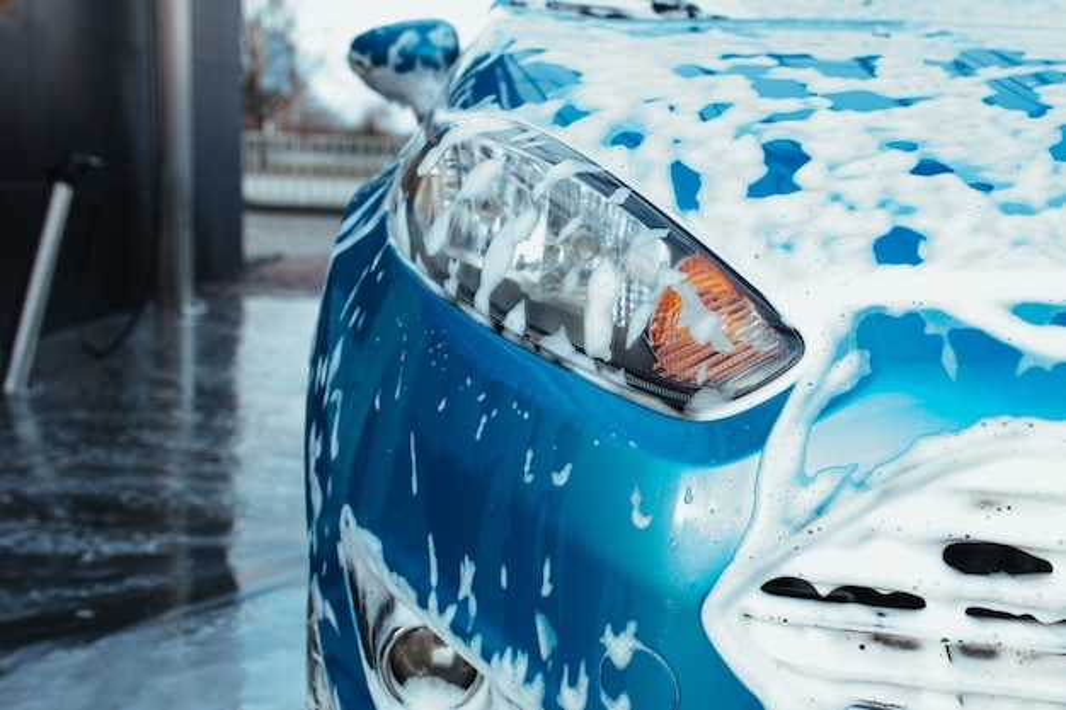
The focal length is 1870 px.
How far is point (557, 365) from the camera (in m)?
2.194
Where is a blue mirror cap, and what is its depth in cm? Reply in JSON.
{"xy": [406, 60], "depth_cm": 323.8}
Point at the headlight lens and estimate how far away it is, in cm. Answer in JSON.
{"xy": [584, 269], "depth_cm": 225.4}
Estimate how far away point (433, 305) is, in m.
2.293
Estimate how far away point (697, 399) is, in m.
2.134
